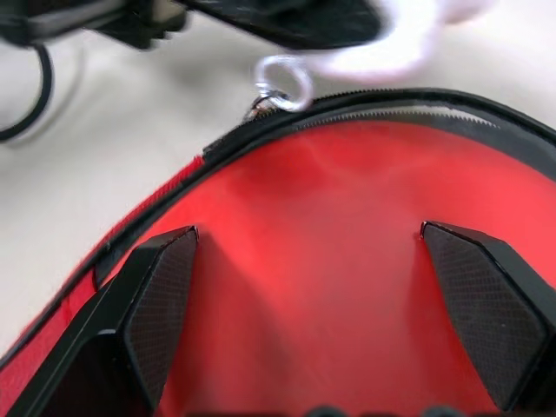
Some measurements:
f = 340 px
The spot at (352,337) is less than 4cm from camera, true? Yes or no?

no

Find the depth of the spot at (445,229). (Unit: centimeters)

roughly 9.0cm

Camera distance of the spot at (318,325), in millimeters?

roughly 91mm

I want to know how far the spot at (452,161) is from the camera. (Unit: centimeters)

roughly 11.6cm

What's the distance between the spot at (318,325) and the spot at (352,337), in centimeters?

roughly 0.9cm

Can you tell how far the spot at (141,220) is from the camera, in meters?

roughly 0.113m

